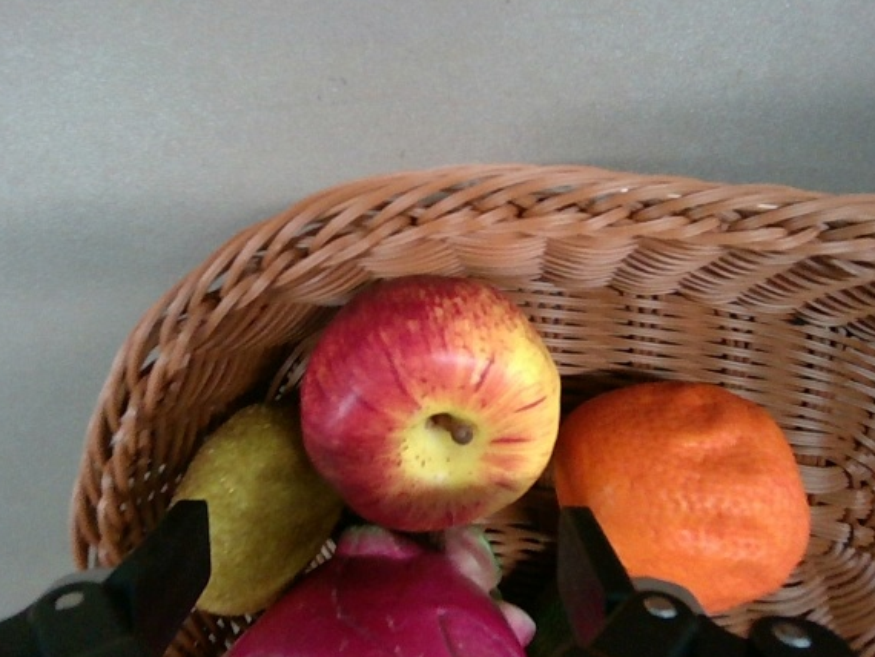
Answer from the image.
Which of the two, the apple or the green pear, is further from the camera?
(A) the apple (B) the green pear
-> (B)
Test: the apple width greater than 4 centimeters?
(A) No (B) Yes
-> (B)
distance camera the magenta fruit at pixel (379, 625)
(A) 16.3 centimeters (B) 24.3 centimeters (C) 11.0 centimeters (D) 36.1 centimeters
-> (A)
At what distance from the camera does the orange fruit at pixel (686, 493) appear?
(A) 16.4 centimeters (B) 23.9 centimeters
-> (A)
